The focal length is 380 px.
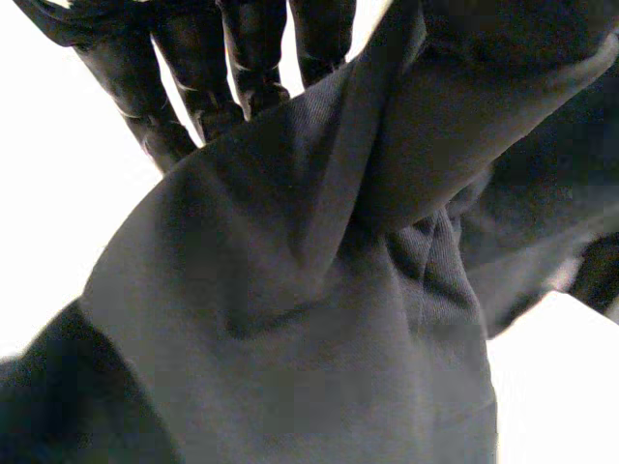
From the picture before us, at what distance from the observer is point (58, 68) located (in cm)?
52.5
